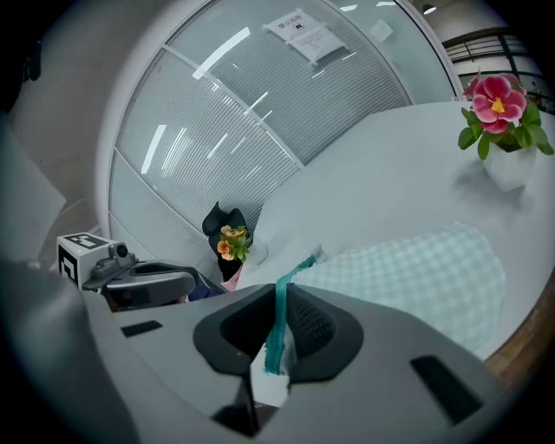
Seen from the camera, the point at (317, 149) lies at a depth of 0.812 meters.
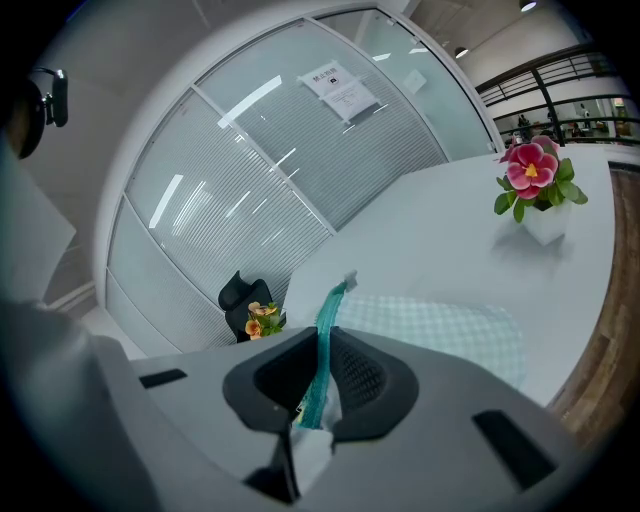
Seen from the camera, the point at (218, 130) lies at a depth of 0.708 meters.
